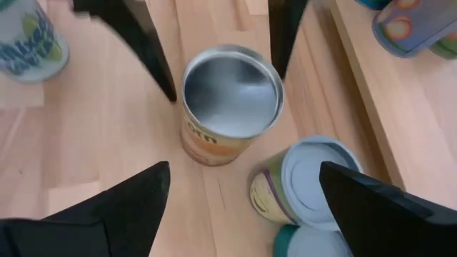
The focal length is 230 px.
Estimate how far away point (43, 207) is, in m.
0.193
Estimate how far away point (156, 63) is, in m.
0.168
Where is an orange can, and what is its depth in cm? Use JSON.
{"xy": [229, 100], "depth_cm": 13.9}
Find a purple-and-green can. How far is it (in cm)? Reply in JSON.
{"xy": [303, 178], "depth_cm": 16.7}
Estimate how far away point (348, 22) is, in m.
0.272
